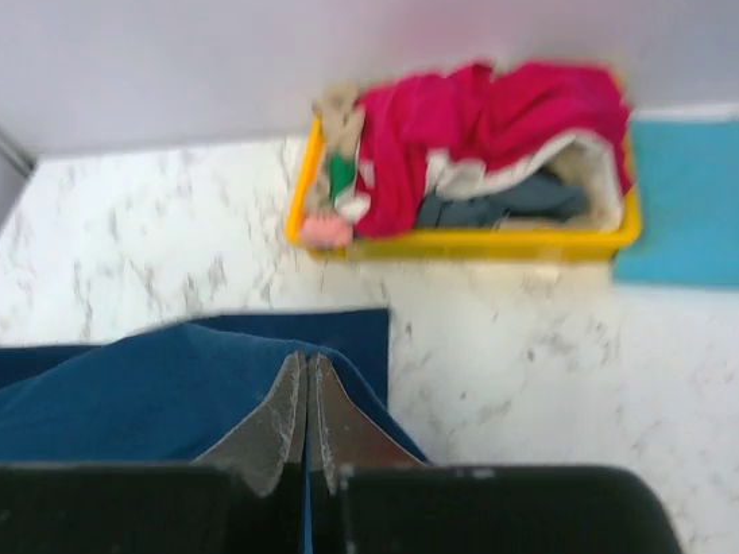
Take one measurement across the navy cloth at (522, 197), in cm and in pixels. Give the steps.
Real span ≈ 15.9 cm
Edge pixels: (419, 207), (583, 192)
Apparent span = √((583 - 419)² + (207 - 192)²) = 165 px
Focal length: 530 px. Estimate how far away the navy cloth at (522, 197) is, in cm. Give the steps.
Depth = focal length · real span / apparent span = 530 · 15.9 / 165 = 51.1 cm
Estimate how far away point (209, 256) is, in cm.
72.1
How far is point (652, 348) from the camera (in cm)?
50.4
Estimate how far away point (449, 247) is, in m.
0.582
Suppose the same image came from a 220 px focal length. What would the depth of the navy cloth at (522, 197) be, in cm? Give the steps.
Depth = focal length · real span / apparent span = 220 · 15.9 / 165 = 21.2 cm
